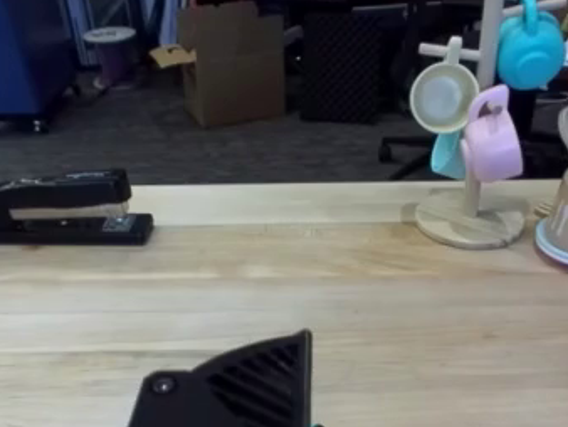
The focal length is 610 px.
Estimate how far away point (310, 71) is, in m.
3.12
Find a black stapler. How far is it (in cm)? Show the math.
Position in the image: (61, 209)
Edge pixels: (51, 177), (51, 244)
Span in the image = 244 - 177 = 67 px
Physical span ≈ 6.0 cm
Depth = focal length · physical span / span in the image = 610 · 6.0 / 67 = 54.6 cm
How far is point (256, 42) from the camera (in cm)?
308.5
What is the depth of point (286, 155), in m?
2.96
